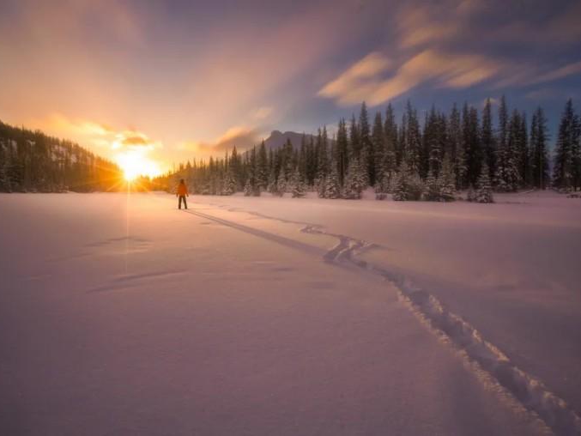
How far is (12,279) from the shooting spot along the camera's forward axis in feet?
11.5

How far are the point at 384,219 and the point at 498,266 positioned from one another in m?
7.30

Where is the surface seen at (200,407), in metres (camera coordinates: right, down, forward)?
(-0.53, 1.12, 1.53)

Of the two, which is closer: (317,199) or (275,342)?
(275,342)

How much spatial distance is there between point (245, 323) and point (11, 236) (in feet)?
26.2

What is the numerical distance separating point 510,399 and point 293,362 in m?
1.42

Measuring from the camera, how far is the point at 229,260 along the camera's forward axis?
4748 millimetres

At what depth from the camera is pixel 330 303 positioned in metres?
3.00

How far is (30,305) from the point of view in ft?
9.02

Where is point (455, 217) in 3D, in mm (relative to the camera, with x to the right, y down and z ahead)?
(8291, -17, 13112)

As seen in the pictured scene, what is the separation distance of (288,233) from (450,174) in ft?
112

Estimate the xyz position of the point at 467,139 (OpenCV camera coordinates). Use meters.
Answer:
(33.60, -14.92, 49.55)

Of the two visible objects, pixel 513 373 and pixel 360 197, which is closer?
pixel 513 373

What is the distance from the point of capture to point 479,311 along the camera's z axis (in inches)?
115

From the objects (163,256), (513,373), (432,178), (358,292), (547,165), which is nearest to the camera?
(513,373)

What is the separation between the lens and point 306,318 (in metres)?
2.62

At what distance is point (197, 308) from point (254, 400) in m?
1.44

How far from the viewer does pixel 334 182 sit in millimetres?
42128

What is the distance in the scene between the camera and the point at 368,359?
201 centimetres

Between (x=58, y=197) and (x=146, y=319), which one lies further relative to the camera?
(x=58, y=197)

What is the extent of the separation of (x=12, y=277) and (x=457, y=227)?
11434mm

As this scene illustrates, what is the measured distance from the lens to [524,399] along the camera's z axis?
67.0 inches

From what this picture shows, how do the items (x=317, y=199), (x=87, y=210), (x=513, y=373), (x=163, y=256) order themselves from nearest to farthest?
(x=513, y=373) → (x=163, y=256) → (x=87, y=210) → (x=317, y=199)
